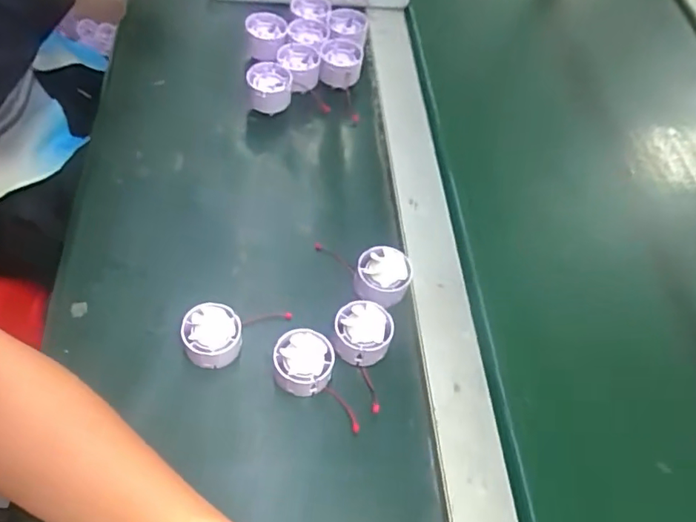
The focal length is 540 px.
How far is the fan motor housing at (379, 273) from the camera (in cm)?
46.9
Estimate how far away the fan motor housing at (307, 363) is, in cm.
42.7
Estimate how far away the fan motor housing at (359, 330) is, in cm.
43.9
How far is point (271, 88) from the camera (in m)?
0.555
